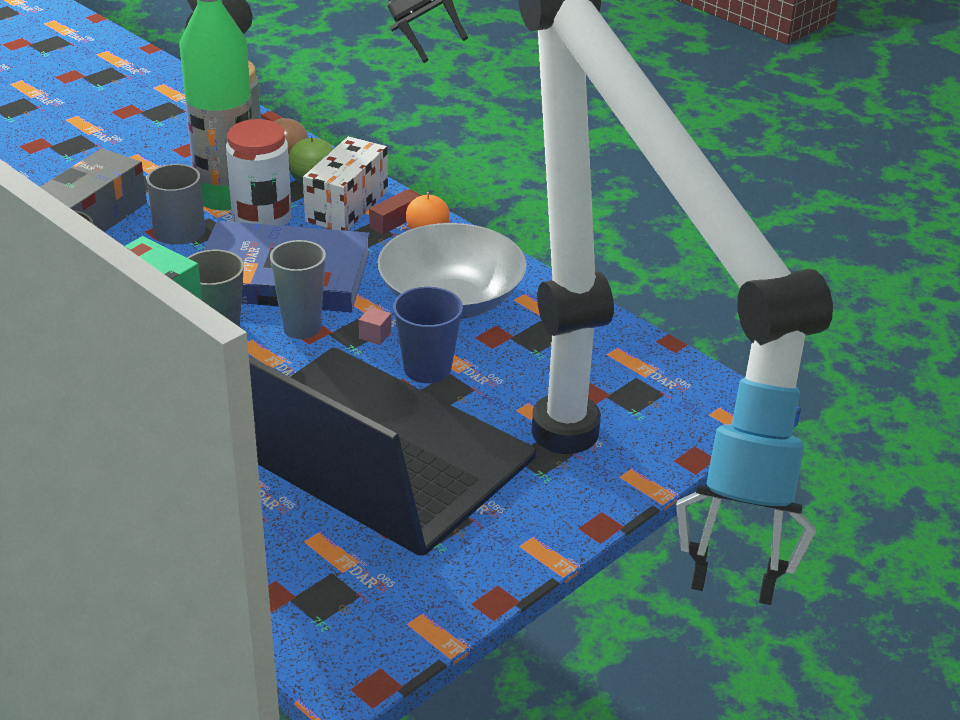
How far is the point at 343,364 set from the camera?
179.2 cm

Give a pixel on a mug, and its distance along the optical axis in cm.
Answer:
(176,204), 197.6 cm

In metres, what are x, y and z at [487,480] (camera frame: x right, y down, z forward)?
(0.008, 0.131, 1.633)

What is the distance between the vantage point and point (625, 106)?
141.8 cm

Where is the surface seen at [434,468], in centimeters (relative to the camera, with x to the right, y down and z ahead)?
(-5.0, 11.9, 164.6)

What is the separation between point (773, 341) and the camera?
52.64 inches

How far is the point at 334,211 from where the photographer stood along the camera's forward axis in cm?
203.2

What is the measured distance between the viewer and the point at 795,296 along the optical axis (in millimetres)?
1326

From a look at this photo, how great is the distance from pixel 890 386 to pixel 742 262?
5.778ft

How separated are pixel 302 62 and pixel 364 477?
2776 millimetres

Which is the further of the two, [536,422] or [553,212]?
[536,422]

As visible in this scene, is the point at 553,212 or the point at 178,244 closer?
the point at 553,212

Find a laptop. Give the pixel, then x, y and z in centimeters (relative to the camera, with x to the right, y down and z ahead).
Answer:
(371, 453), at (-10.5, 9.1, 145.7)

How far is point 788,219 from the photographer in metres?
3.507

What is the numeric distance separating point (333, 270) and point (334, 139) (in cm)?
189.9

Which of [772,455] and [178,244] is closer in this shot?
[772,455]

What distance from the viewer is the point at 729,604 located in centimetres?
251.9

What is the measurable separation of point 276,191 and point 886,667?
1.245m

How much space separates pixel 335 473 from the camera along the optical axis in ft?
5.065
